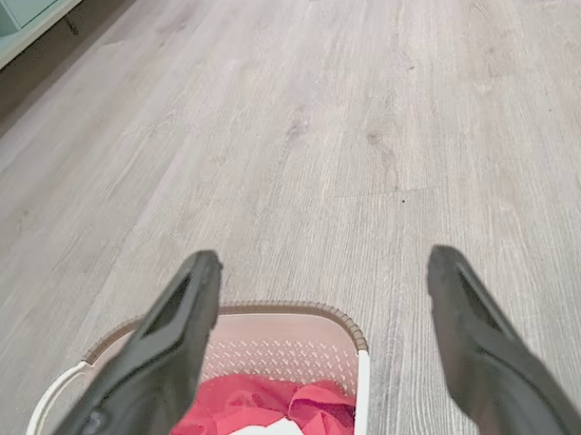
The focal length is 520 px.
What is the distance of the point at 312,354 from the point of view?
552mm

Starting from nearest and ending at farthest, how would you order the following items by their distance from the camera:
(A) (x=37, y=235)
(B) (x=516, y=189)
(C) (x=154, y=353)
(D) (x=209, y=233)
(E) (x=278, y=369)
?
(C) (x=154, y=353) → (E) (x=278, y=369) → (B) (x=516, y=189) → (D) (x=209, y=233) → (A) (x=37, y=235)

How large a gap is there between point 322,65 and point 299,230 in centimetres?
55.4

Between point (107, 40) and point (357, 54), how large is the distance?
1.05 metres

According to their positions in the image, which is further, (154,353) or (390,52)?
(390,52)

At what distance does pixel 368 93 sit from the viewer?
1.08 meters

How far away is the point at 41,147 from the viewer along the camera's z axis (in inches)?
52.71

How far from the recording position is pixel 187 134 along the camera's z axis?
117.0cm

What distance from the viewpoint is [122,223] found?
0.99m

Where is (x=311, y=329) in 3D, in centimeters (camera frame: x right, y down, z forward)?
(2.1, 11.1, 53.1)

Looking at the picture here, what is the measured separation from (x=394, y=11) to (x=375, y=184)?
0.71 meters

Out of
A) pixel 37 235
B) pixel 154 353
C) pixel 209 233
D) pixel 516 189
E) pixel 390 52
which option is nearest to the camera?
pixel 154 353

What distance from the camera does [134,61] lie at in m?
1.61

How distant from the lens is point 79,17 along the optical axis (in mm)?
2167

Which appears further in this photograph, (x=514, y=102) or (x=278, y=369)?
(x=514, y=102)

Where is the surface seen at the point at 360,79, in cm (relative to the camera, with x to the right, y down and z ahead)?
(15.3, -30.2, 113.0)

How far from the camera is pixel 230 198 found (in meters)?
0.95

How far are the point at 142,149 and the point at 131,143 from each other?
52mm

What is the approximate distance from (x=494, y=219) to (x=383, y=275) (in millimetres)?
177

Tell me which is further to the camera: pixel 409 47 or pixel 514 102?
pixel 409 47

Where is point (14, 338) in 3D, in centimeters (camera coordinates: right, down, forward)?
(-43.0, 18.8, 85.7)

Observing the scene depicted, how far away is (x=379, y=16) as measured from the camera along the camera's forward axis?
134.9 centimetres

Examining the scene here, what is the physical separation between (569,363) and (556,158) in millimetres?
351
